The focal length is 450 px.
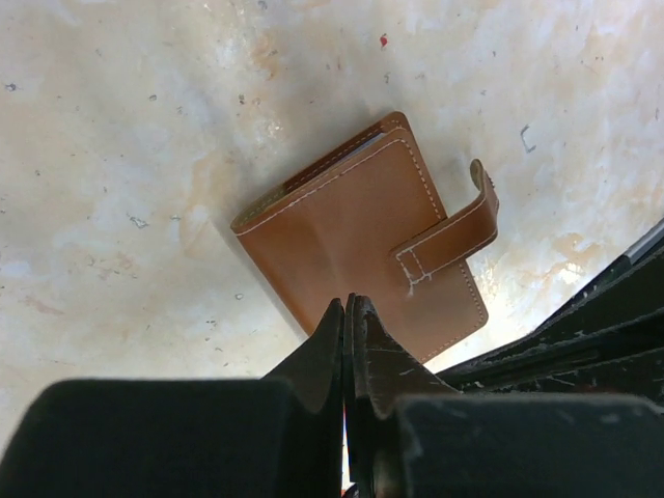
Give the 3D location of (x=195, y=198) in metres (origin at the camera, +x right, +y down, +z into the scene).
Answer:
(-0.047, -0.018, 0.158)

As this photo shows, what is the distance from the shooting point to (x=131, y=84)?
139mm

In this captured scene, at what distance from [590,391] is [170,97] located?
0.154 meters

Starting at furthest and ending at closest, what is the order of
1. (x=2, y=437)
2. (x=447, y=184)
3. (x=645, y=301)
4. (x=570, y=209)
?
(x=570, y=209) > (x=447, y=184) > (x=2, y=437) > (x=645, y=301)

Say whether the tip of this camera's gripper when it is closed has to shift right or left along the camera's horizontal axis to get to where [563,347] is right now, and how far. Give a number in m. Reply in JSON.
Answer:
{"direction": "right", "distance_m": 0.062}

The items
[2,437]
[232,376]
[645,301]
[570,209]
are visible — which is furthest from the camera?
[570,209]

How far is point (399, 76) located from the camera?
0.598 ft

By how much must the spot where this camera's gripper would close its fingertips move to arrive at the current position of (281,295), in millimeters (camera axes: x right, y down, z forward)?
(-26, -2, 25)

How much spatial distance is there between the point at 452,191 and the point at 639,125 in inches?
6.23

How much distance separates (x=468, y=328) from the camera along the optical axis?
19.8cm

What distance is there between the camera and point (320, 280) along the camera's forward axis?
6.80 inches

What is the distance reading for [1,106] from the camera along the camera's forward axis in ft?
0.415

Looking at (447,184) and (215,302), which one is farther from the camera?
(447,184)

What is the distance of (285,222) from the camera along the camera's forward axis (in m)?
0.160

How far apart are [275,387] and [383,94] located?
16.5 centimetres

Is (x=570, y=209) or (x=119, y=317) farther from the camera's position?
(x=570, y=209)

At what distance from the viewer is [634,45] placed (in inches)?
9.80

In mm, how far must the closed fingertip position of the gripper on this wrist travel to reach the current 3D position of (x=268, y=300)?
47

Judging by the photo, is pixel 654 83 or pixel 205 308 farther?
pixel 654 83

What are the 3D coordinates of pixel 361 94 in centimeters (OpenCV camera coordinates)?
(1.2, -6.1, 17.7)

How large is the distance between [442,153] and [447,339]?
0.279 feet

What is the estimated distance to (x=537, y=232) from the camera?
254 mm

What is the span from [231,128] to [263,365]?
97mm

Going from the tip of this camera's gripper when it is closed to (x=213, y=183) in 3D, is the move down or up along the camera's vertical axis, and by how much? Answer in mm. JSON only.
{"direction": "up", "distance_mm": 42}

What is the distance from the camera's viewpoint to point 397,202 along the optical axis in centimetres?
16.6

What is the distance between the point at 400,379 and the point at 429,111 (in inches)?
5.63

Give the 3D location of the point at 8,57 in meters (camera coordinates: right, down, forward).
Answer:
(-0.087, -0.052, 0.124)
